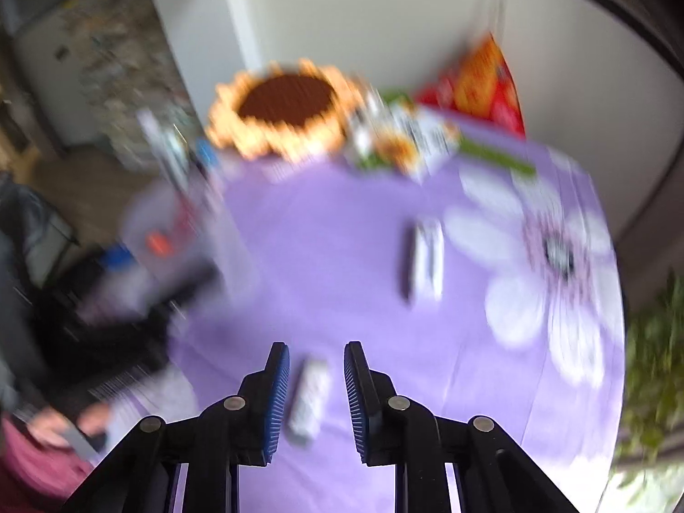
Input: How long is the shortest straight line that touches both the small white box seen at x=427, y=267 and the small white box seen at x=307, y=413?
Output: ~7.8 centimeters.
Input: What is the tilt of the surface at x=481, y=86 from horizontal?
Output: ~51 deg.
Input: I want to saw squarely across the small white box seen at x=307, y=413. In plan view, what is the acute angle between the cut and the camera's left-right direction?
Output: ~16 deg.
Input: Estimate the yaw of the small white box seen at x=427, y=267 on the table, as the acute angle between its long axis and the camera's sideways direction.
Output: ~81 deg.
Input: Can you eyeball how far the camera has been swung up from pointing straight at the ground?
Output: ~33 deg.
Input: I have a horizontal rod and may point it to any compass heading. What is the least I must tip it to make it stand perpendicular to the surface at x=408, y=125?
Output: ~82 deg.
